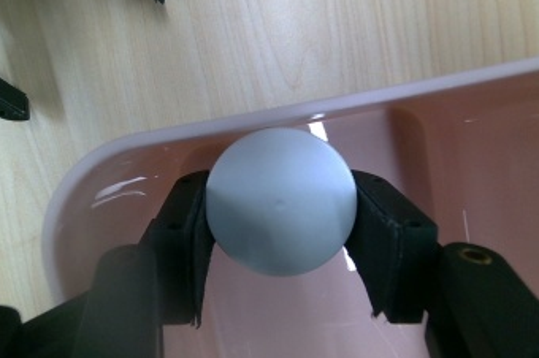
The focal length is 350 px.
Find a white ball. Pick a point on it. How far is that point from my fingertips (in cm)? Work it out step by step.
Where the fingertips would meet: at (274, 197), depth: about 11.2 cm
White ball: at (281, 205), depth: about 8.7 cm
Forward = object depth - fingertip depth = 8.7 - 11.2 = -2.5 cm
Right of the fingertips: about 0.0 cm
Down from the fingertips: about 0.1 cm
Distance = sqrt(forward^2 + right^2 + down^2) = sqrt((-2.5)^2 + 0.0^2 + 0.1^2) = 2.5 cm
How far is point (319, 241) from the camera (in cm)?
8.7
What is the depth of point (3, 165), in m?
0.20
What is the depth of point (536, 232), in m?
0.20
